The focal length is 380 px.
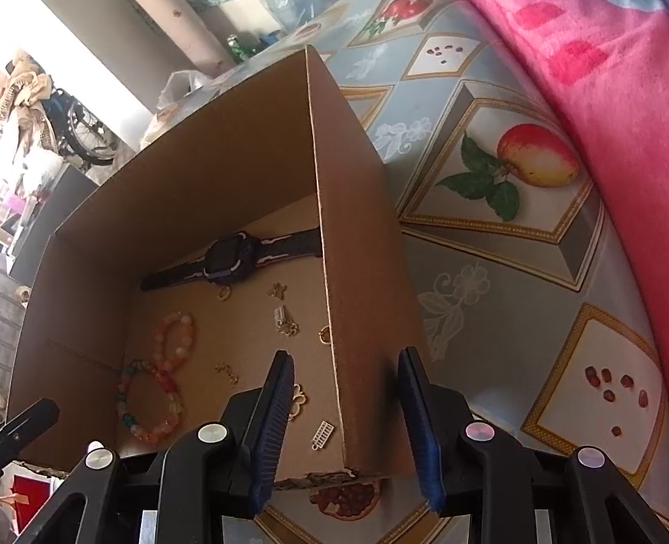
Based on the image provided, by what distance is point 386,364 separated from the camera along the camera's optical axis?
0.13 m

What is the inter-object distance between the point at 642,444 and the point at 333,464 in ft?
0.53

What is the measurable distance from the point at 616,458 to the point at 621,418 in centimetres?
1.8

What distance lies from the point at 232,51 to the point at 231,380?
2.01 m

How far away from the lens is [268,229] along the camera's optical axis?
0.30 meters

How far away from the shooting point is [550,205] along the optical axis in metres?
0.18

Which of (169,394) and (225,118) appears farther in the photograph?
(169,394)

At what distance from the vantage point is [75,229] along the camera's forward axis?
0.29 meters

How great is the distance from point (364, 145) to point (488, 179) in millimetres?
80

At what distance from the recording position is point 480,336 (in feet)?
0.58

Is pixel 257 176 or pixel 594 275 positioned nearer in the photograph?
pixel 594 275

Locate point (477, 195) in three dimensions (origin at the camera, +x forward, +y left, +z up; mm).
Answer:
(208, -84, 45)

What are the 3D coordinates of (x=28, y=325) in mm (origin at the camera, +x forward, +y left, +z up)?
(236, 258, -45)

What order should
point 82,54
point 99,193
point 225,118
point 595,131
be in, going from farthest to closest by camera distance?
point 82,54
point 99,193
point 225,118
point 595,131

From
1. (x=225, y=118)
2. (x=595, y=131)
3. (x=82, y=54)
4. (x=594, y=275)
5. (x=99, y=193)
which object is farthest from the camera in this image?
(x=82, y=54)

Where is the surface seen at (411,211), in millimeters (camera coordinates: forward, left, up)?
(234, -49, 39)

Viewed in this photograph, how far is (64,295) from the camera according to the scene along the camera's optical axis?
281mm

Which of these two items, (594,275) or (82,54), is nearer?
(594,275)

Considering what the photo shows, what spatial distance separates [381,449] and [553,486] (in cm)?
5.3

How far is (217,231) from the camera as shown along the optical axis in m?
0.32

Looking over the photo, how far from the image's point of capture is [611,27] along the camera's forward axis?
0.615ft

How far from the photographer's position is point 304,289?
254 millimetres

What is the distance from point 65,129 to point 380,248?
7.257 feet
